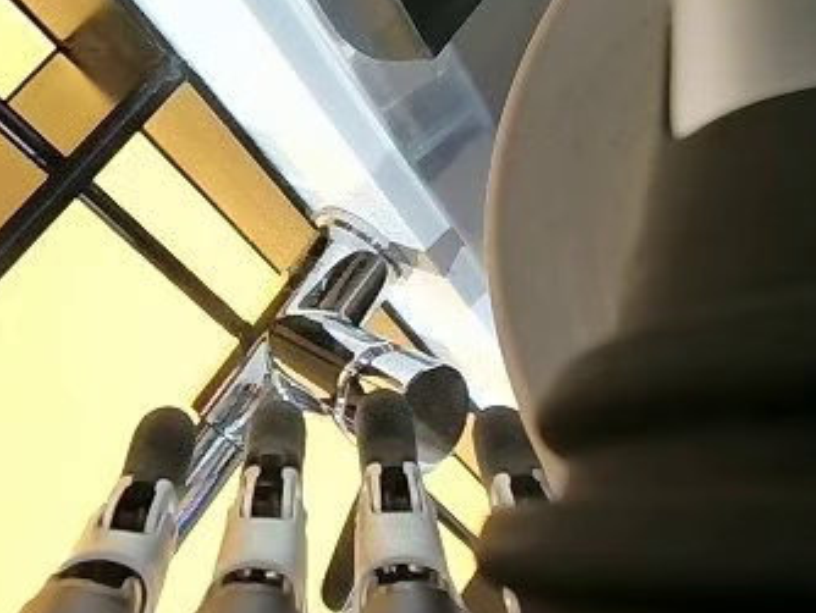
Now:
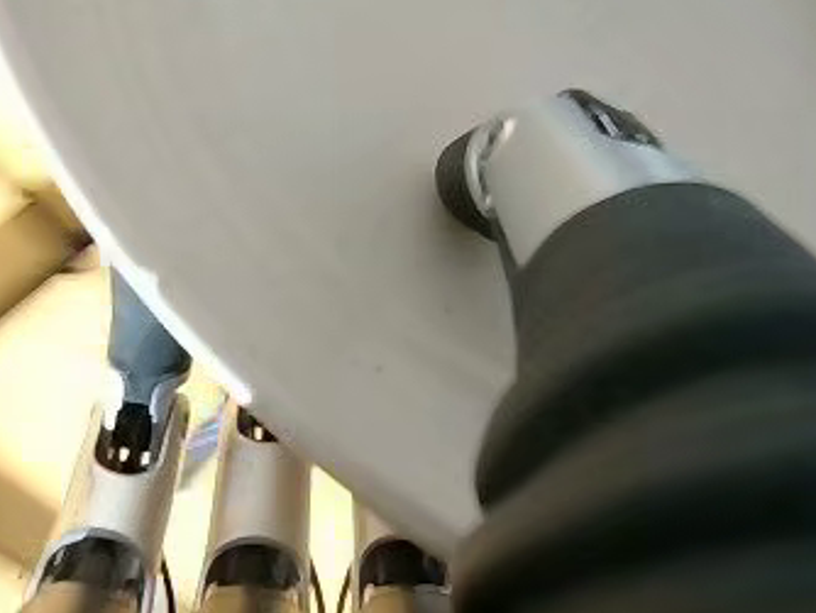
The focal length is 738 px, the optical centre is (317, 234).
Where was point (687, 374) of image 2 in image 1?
on the gripper
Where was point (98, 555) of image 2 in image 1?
on the gripper
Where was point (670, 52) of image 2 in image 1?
out of view
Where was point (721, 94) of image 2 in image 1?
out of view
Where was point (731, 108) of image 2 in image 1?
out of view
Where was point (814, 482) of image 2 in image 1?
on the gripper
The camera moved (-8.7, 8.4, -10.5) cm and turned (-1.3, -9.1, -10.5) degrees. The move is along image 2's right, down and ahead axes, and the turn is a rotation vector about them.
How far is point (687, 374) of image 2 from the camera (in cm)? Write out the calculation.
Match in image 1: it moves with the camera, so can't triangulate
Depth ≈ 5.0 cm
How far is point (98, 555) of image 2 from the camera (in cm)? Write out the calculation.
Match in image 1: it moves with the camera, so can't triangulate
Depth ≈ 9.0 cm
